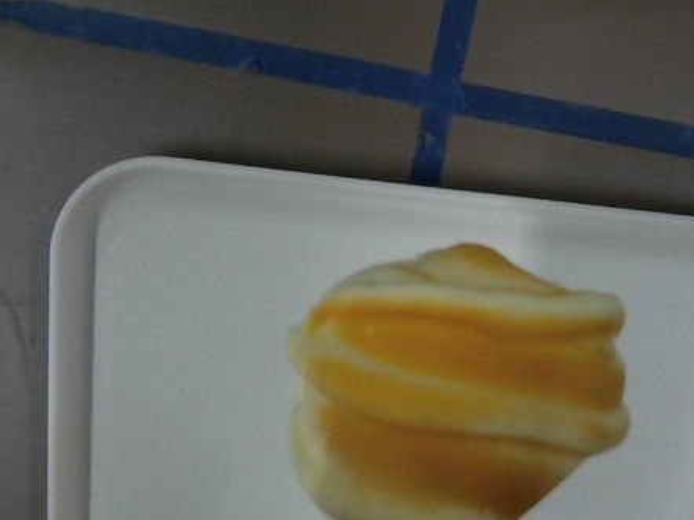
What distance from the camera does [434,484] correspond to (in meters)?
0.130

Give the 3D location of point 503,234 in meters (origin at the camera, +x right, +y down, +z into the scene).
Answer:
(0.051, -0.008, 0.236)

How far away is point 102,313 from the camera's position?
244mm

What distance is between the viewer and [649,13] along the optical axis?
0.735 feet

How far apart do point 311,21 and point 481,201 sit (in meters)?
0.076

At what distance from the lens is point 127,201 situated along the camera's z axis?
236mm

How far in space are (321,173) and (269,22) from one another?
4.8 cm

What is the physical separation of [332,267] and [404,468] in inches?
4.56

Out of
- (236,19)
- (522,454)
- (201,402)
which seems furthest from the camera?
(201,402)

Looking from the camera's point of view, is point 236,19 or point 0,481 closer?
point 236,19

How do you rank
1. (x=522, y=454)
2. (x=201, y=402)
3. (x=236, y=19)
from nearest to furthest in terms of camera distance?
(x=522, y=454), (x=236, y=19), (x=201, y=402)

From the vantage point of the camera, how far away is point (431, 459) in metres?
0.130

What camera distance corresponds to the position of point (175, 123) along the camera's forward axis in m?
0.234

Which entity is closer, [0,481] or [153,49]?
[153,49]

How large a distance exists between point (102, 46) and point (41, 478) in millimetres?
150

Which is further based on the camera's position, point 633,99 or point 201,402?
point 201,402

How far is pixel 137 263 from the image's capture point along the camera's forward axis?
0.241m

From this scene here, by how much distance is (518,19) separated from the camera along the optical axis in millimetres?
225

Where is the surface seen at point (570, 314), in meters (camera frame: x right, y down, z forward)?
(0.041, 0.010, 0.134)

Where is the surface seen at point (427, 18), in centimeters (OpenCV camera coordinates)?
(2.5, -7.4, 22.6)

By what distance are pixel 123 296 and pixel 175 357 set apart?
27mm

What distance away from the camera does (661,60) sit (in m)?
0.227

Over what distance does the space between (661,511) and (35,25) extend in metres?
0.266
